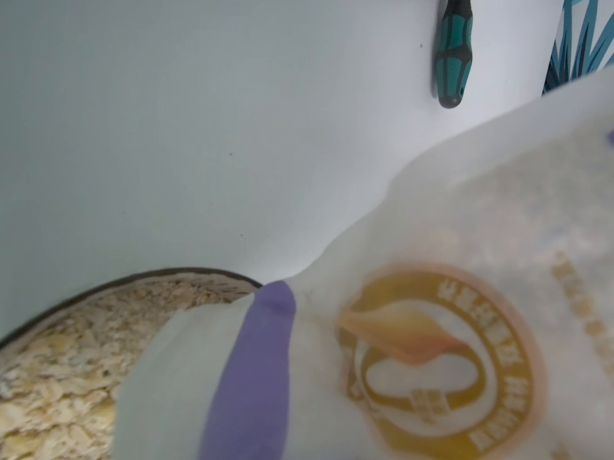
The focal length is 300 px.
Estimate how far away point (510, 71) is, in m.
0.40
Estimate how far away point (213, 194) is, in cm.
14.9
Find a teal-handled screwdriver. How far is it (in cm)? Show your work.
Position in the image: (452, 63)
Opposite edges: (438, 44), (471, 50)
Apparent size = √((471 − 438)² + (50 − 44)²) = 34 px
Actual size ≈ 2.8 cm
Depth = focal length × actual size / apparent size = 300 × 2.8 / 34 = 24.7 cm
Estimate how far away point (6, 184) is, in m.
0.10
